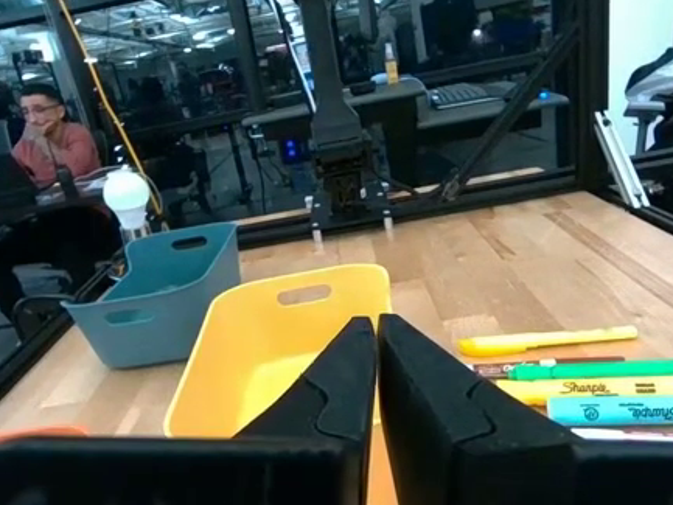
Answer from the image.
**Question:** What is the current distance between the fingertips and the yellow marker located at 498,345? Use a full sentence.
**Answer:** The Euclidean distance from the gripper fingertips to the yellow marker located at 498,345 is 332 millimeters.

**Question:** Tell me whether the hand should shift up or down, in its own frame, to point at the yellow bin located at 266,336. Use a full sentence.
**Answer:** For pointing at the yellow bin located at 266,336, the required vertical shift in the tool frame is down.

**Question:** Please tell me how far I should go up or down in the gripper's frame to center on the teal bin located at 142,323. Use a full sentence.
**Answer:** The up/down move of the end effector in its own frame that lines it up with the teal bin located at 142,323 is 166 millimeters down.

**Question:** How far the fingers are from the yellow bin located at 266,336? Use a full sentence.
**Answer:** The gap between the jaw tips and the yellow bin located at 266,336 is about 344 millimeters.

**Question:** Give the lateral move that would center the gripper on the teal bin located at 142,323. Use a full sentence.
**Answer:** The side-to-side move that centers the gripper on the teal bin located at 142,323 is 185 millimeters left.

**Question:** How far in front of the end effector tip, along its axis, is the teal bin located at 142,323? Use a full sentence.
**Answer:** The teal bin located at 142,323 lies ahead of the gripper tips, along the gripper axis, by 314 millimeters.

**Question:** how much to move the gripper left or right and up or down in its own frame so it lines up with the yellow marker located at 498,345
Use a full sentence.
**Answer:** The sideways and vertical offset from the gripper's axis to the yellow marker located at 498,345 is 126 millimeters right and 158 millimeters down.

